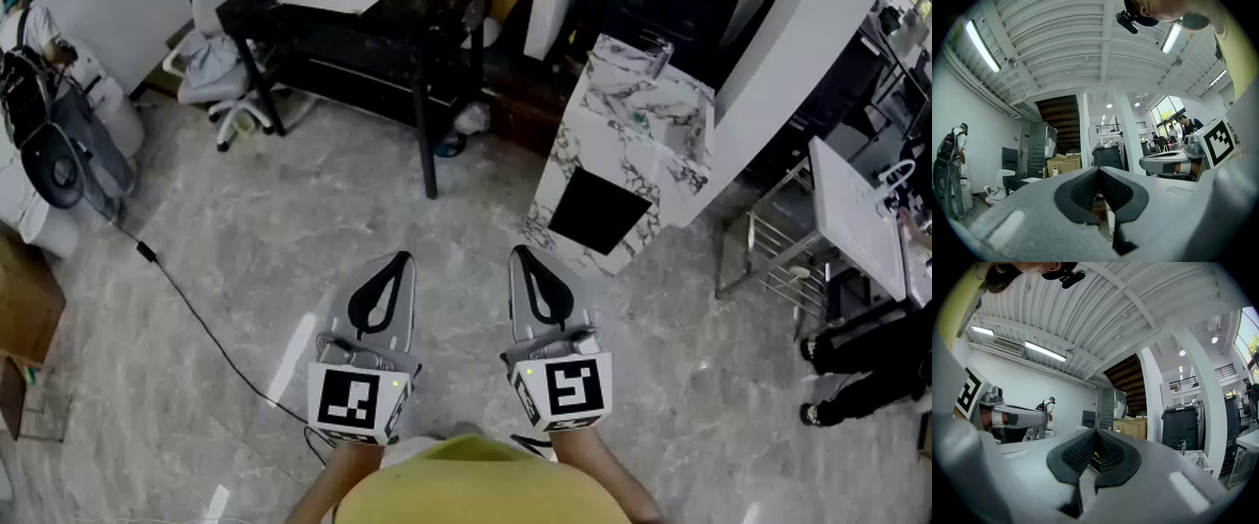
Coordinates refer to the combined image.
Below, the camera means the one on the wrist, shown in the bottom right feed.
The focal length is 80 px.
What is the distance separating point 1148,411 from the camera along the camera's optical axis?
1111 mm

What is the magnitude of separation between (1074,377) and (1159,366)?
209.09 inches

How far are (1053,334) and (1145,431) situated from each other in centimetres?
281.6

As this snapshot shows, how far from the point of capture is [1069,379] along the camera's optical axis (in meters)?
2.949

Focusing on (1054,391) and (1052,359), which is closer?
(1052,359)

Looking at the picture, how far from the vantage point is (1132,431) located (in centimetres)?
102.6

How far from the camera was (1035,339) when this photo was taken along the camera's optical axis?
158.2cm

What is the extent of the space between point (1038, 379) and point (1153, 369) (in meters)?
3.910

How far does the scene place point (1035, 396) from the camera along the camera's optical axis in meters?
2.379

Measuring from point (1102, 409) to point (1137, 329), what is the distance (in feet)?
7.012

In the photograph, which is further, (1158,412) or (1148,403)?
(1158,412)

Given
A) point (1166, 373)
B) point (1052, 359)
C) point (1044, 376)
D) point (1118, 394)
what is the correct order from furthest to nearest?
point (1166, 373) > point (1044, 376) > point (1052, 359) > point (1118, 394)

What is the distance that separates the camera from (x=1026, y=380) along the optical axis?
226.3 centimetres

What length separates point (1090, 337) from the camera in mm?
1645

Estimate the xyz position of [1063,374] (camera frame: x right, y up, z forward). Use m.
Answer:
(-1.281, 0.640, 2.741)

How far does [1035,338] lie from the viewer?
1.566 m

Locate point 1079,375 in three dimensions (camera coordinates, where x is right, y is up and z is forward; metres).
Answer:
(-0.790, 0.714, 3.369)

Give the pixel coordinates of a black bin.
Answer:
(1180, 425)
